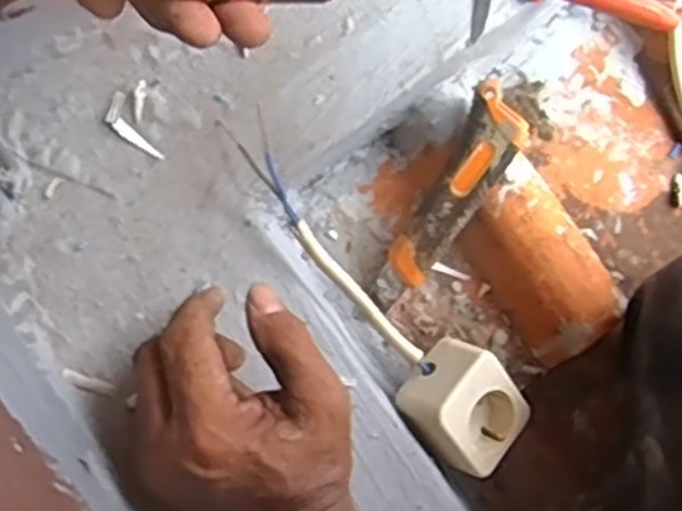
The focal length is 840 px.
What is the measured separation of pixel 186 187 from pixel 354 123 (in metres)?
0.104

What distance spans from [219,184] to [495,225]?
179mm

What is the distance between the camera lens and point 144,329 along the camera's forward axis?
460 mm

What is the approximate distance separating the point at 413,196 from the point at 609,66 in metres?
0.169

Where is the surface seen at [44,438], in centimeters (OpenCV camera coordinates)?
(-13.0, 8.0, 37.3)

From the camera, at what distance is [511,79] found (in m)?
0.575

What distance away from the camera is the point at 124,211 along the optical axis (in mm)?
467

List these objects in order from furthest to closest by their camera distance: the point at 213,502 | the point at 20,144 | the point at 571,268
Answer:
the point at 571,268 > the point at 20,144 > the point at 213,502

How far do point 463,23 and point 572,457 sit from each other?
0.296 m

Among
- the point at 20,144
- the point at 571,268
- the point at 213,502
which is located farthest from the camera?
the point at 571,268

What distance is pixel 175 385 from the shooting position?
388mm

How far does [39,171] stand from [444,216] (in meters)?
0.237

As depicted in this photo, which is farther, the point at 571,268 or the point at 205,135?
the point at 571,268

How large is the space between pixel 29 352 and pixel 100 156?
113 millimetres

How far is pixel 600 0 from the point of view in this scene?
1.619 feet

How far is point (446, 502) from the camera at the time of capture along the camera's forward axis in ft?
1.570

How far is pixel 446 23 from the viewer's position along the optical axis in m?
0.498

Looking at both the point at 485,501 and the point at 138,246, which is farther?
the point at 485,501

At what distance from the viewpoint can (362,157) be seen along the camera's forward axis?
1.839ft

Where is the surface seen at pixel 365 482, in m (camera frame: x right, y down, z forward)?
(0.014, 0.128, 0.472)

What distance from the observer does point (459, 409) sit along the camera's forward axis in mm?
485

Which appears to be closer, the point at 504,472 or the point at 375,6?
the point at 375,6

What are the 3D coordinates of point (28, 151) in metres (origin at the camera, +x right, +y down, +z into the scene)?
(-0.168, -0.056, 0.456)
